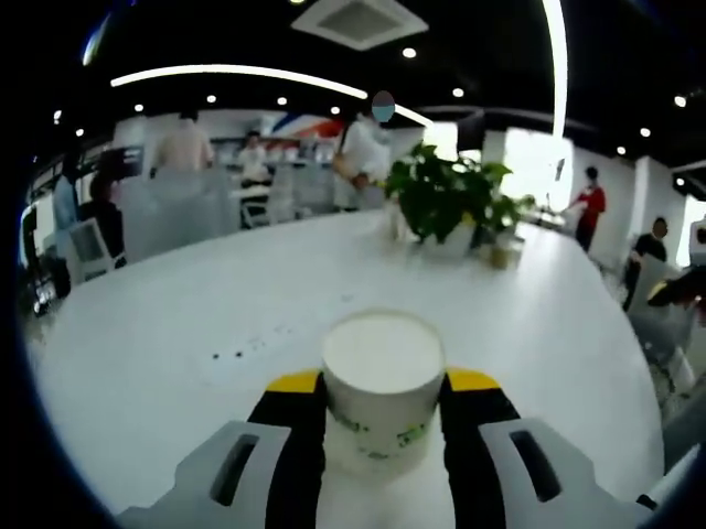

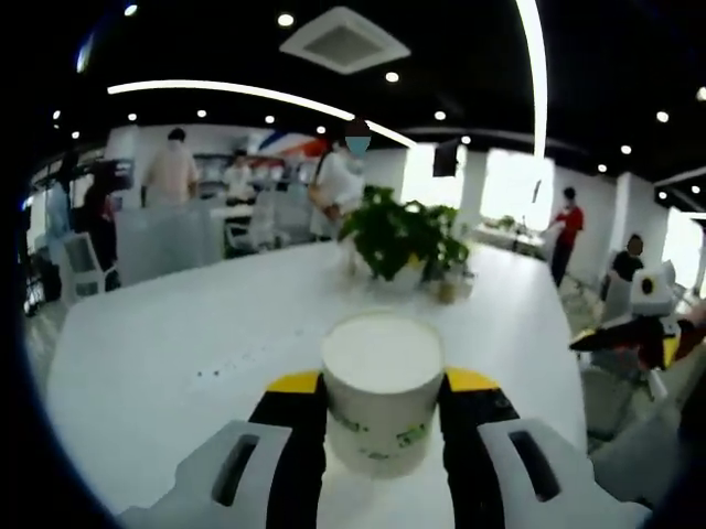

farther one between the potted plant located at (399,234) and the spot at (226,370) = potted plant located at (399,234)
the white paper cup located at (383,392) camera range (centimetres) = 7
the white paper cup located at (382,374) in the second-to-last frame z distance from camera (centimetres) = 8
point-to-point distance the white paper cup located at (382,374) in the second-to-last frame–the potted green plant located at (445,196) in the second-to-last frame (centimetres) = 50
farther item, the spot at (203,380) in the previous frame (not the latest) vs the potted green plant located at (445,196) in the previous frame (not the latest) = potted green plant located at (445,196) in the previous frame (not the latest)
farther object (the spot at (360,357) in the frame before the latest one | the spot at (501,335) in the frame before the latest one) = spot at (501,335) in the frame before the latest one
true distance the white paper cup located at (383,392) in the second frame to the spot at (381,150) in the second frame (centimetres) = 615
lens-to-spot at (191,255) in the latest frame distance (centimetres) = 69
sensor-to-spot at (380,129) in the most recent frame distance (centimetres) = 458
